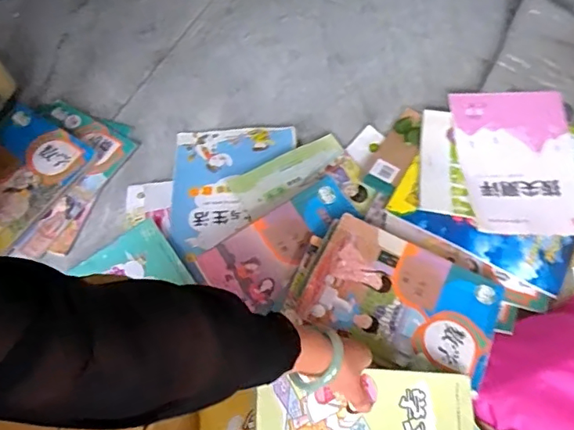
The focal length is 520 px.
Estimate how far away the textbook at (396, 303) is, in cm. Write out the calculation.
Edges: (312, 261), (492, 346)
Physical span ≈ 27.9 cm
Apparent span = √((492 - 312)² + (346 - 261)²) = 199 px
Depth = focal length · physical span / apparent span = 520 · 27.9 / 199 = 72.9 cm
